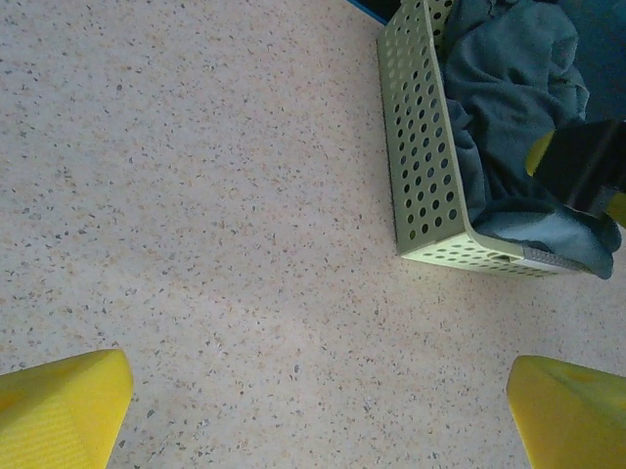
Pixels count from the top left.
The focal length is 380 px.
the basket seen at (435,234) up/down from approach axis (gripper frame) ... 2.5 inches down
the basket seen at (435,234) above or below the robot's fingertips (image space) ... above
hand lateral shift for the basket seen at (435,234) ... 3.6 inches right
